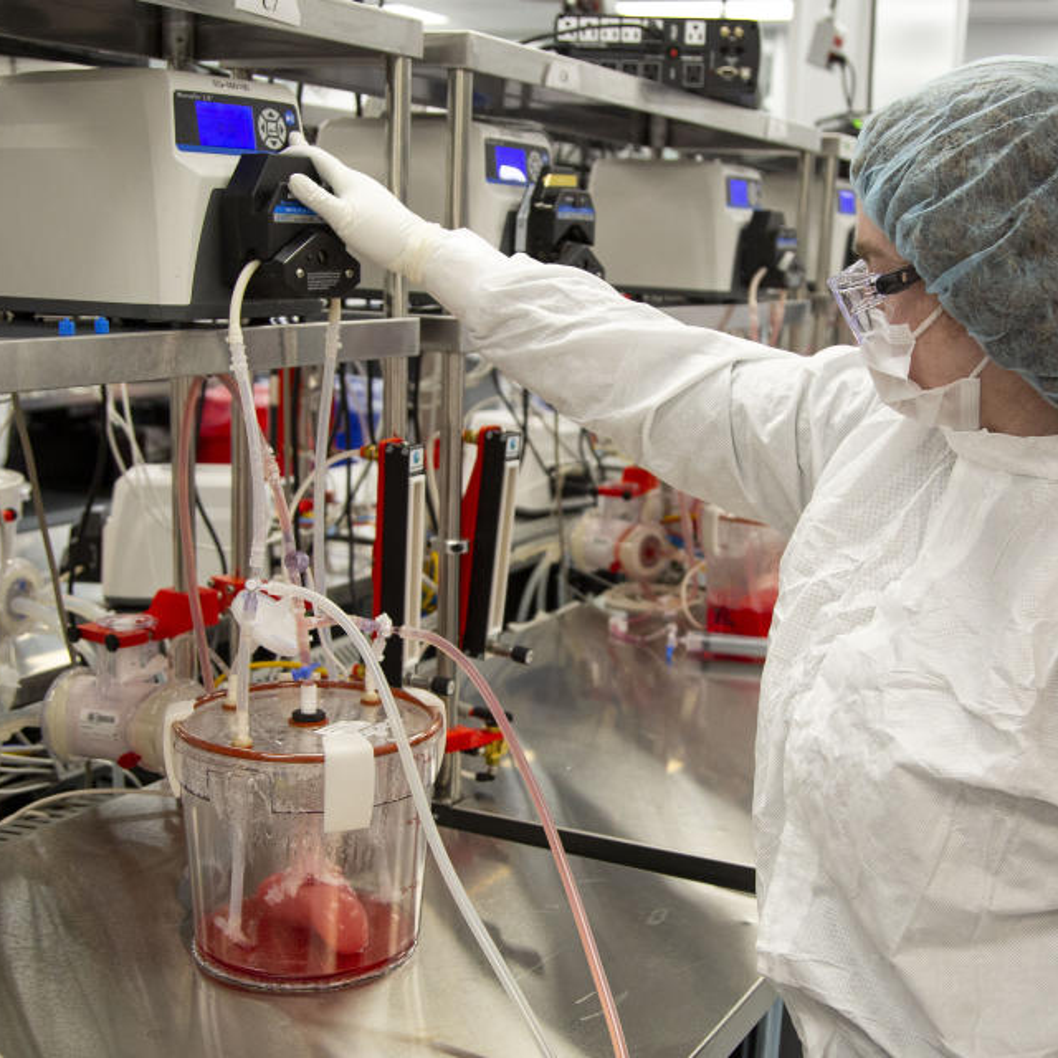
**Could you estimate how far the white latex glove is from the camera? Measure in meters.**
1.82

**Guess how far the red clamp seen at (159, 622) is from the lens. Measure in meters.**
2.03

**Need depth of the clear plastic tubing seen at (255, 493) from the camera. Measure in meters.**
1.73

**Range to the white protective suit sleeve seen at (658, 377)? Measure in meters.**
1.94

**How far from the camera would you say the spot at pixel (957, 898) is? Measure in meters.**
1.61

